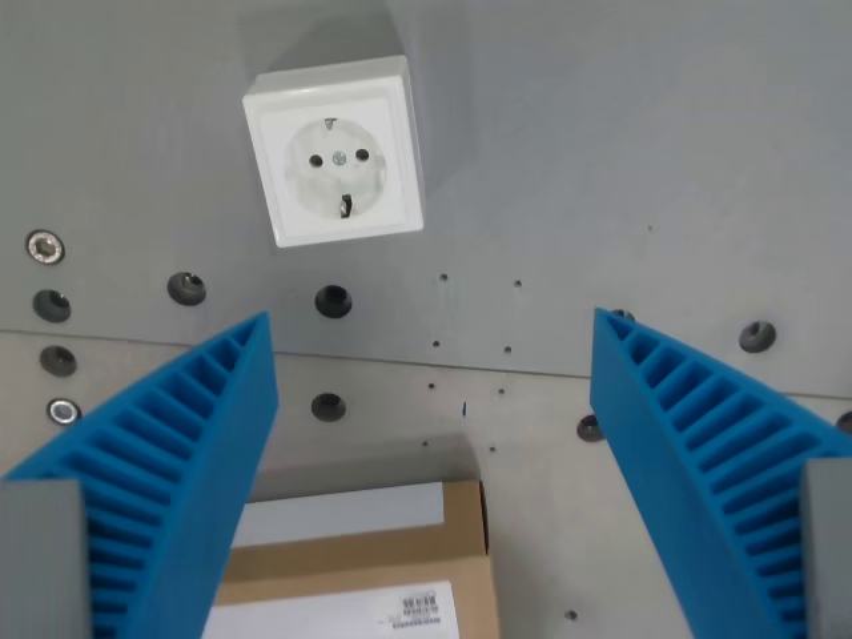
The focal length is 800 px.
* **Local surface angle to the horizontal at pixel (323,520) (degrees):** 90 deg
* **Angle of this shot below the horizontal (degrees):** 64 deg
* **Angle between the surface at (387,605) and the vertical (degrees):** 89 deg
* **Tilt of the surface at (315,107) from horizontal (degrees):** 7 deg
